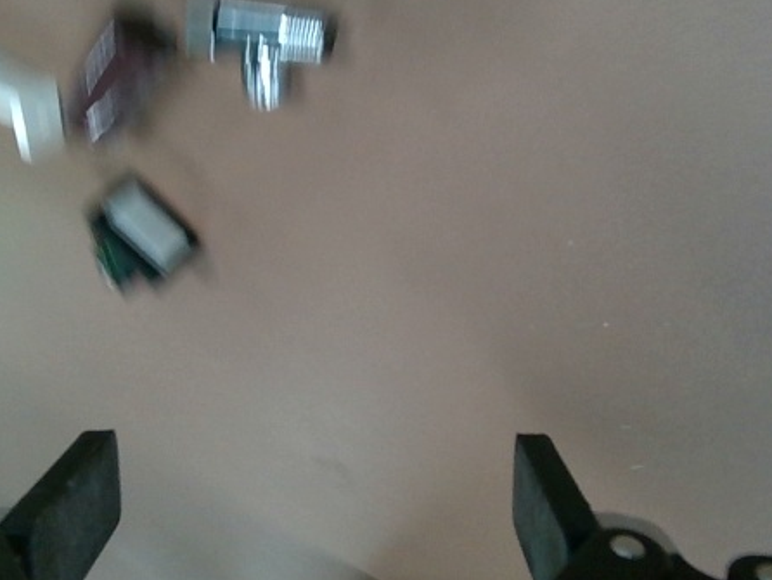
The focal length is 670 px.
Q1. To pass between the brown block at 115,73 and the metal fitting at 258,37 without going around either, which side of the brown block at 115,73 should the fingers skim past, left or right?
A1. Right

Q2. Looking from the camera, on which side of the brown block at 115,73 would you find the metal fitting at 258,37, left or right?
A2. Right

